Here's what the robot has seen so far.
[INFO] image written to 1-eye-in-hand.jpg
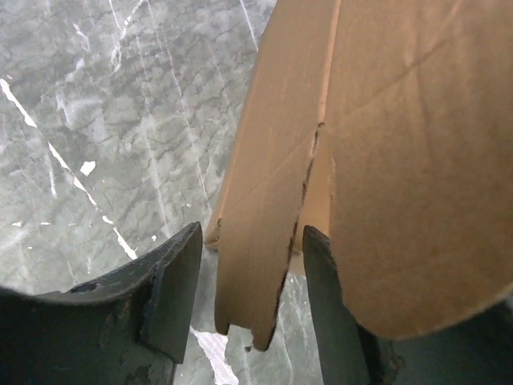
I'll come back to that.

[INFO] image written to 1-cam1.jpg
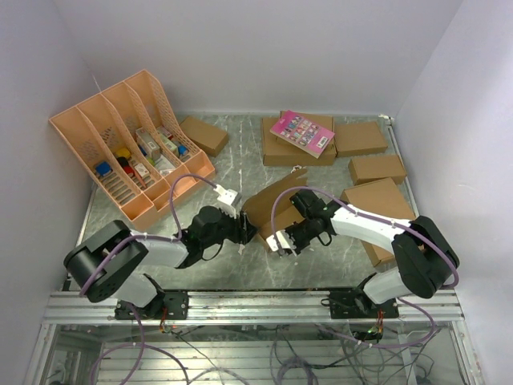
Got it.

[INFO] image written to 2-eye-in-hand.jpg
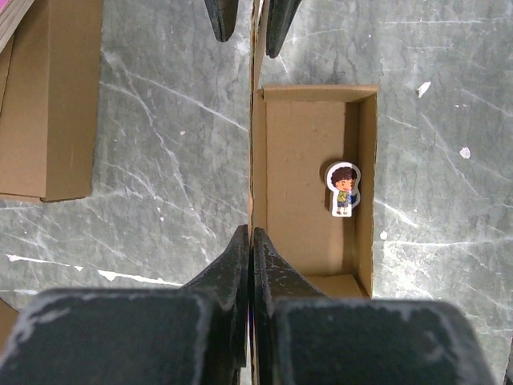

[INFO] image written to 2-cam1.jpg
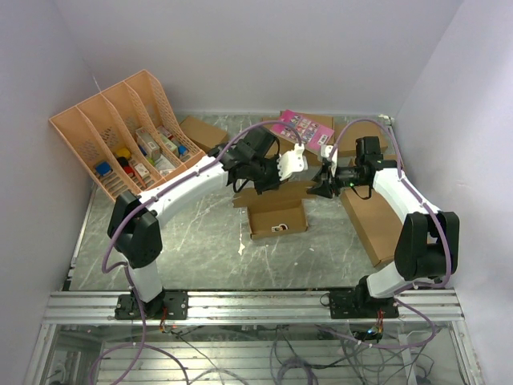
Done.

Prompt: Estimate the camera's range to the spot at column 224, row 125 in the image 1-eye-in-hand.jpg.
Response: 22.1 cm

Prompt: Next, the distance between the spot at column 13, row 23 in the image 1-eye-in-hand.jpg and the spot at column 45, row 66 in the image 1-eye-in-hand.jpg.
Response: 2.9 cm

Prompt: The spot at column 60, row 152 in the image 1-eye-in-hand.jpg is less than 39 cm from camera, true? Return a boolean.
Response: true

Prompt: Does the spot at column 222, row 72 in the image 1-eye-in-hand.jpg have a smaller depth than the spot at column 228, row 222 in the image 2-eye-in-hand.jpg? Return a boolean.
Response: true

